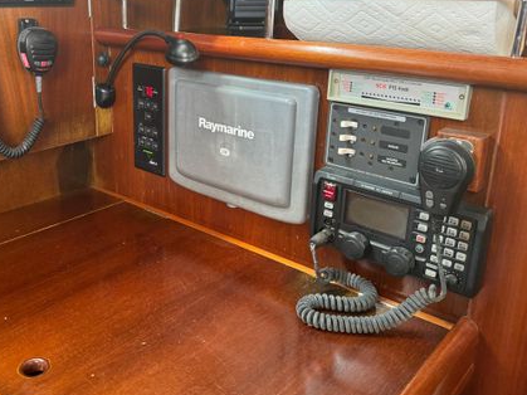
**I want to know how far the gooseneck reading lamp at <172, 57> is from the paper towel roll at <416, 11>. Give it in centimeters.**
31.8

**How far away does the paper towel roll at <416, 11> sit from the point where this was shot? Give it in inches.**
29.3

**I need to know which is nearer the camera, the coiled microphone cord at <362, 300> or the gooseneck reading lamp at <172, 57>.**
coiled microphone cord

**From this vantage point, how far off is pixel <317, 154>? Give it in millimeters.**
839

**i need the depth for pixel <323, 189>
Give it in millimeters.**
825

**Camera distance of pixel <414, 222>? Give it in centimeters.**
75.7

